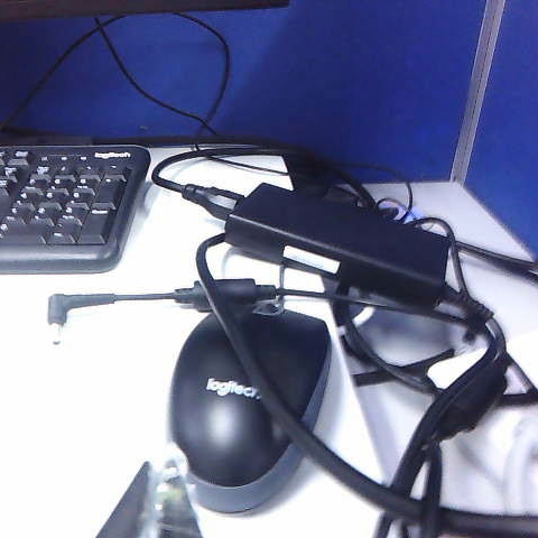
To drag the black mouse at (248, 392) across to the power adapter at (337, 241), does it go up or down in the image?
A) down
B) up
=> B)
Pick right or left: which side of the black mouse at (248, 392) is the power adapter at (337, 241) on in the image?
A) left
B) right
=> B)
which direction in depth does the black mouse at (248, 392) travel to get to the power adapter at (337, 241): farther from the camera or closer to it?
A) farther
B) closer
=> A)
